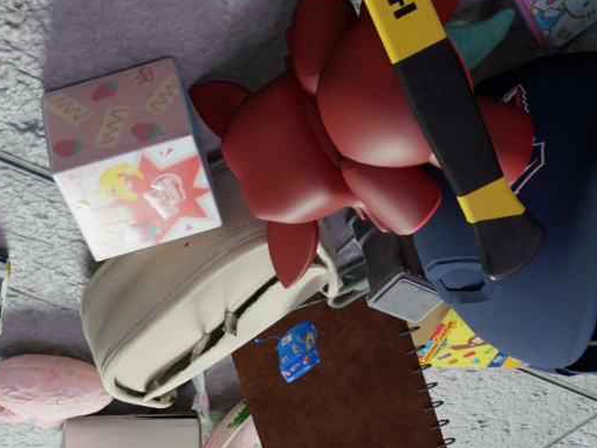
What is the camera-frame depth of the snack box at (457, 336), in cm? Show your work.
Edge pixels: (418, 361), (522, 364)
Actual span across the view ≈ 9.8 cm
Span in pixels = √((522 - 418)² + (364 - 361)²) = 104 px
Focal length ≈ 1070 px
Distance = focal length × actual span / span in pixels = 1070 × 9.8 / 104 = 100.8 cm
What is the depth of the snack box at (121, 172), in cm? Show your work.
Edge pixels: (102, 76), (152, 246)
Actual span across the view ≈ 12.0 cm
Span in pixels = √((152 - 102)² + (246 - 76)²) = 177 px
Distance = focal length × actual span / span in pixels = 1070 × 12.0 / 177 = 72.5 cm
